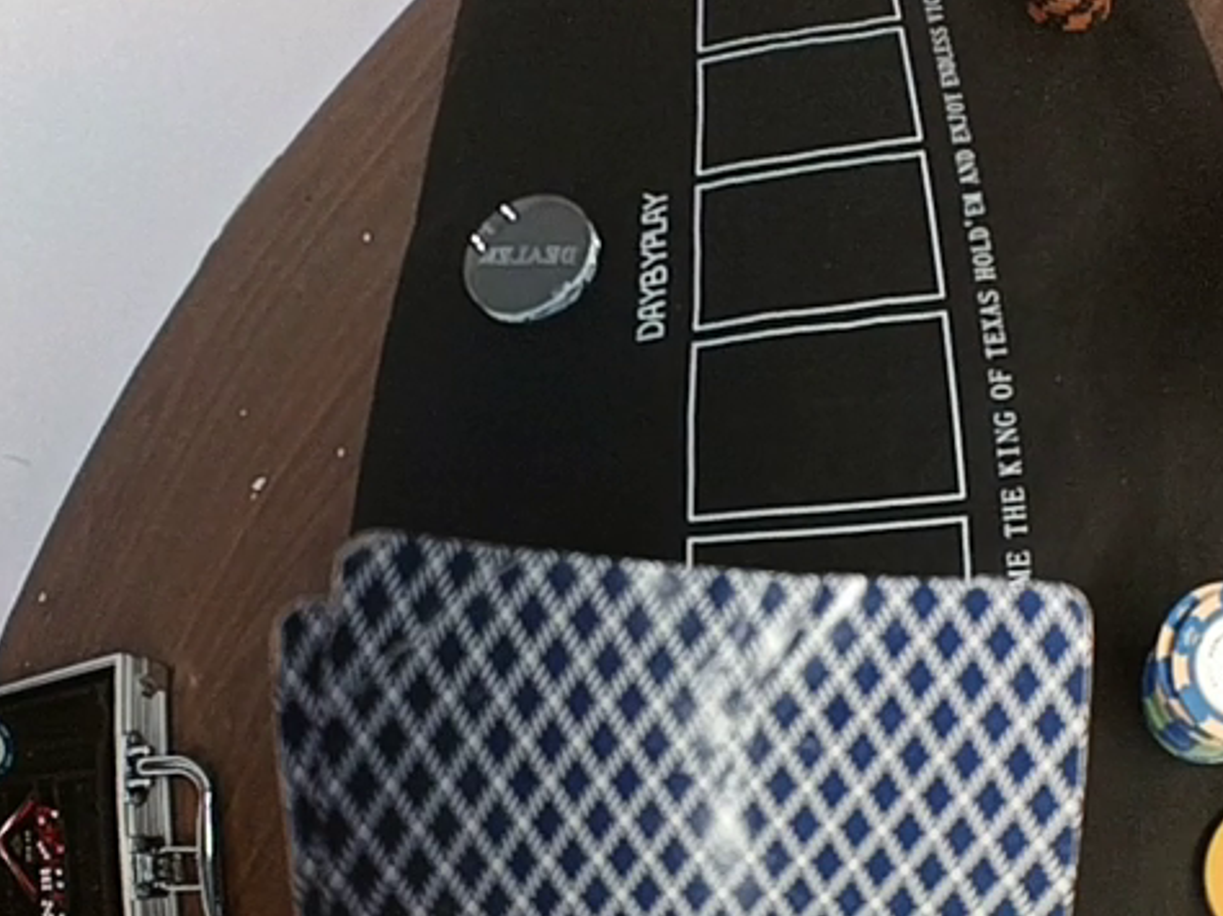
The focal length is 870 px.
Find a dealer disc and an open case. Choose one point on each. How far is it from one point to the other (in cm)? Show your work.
Dealer disc: at (530, 259), depth ≈ 34.8 cm
Open case: at (24, 865), depth ≈ 36.6 cm
Difference in the image plane ≈ 44.0 cm
Depth difference = 36.6 - 34.8 = 1.8 cm
Straight-line distance = √(difference in the image plane² + depth difference²) = √(44.0² + 1.8²) = 44.0 cm
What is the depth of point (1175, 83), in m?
0.288
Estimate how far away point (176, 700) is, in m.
0.367
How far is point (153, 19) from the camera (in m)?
0.350
